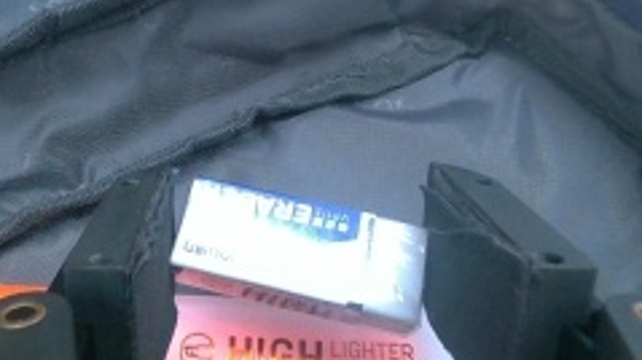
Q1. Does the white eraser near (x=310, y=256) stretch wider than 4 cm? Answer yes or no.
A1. No.

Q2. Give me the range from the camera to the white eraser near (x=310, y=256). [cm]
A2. Somewhere near 9 cm.

